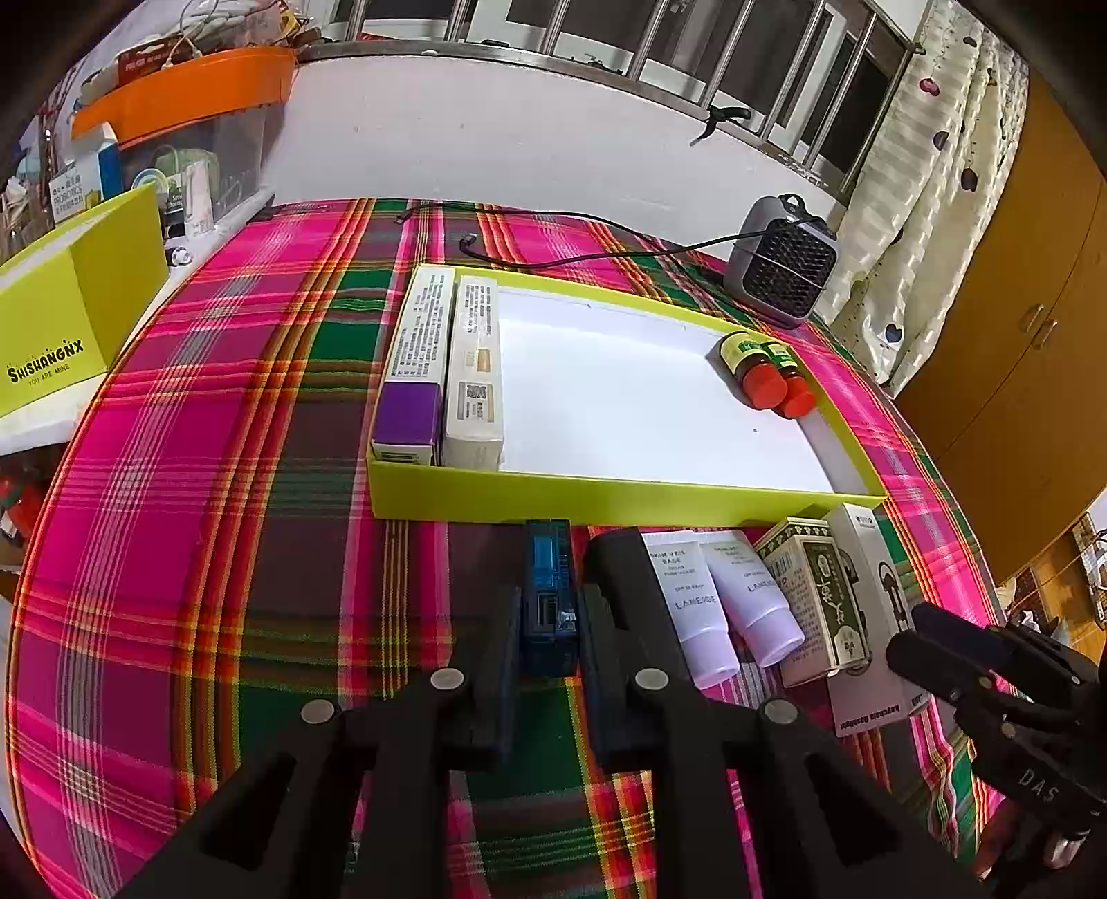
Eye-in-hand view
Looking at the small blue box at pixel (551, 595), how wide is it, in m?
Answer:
0.015 m
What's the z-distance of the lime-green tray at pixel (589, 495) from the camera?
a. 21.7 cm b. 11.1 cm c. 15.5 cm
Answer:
c
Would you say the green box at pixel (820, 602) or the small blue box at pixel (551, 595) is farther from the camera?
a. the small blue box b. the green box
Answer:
b
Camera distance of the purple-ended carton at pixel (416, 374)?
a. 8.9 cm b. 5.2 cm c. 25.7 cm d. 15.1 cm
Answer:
d
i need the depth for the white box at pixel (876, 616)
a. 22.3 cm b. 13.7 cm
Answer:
b
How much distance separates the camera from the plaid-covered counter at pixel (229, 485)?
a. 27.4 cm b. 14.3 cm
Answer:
b
